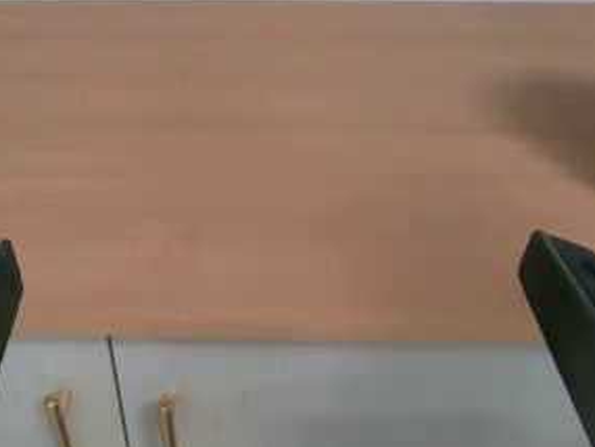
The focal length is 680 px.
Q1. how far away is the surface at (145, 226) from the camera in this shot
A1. I'd say 49.7 cm.

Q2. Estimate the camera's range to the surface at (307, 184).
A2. Close to 55.5 cm.

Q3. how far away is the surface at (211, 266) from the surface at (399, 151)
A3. Roughly 22.3 cm.

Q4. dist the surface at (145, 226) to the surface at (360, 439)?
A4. Best guess: 23.5 cm.

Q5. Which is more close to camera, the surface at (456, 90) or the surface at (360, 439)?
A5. The surface at (360, 439) is closer to the camera.

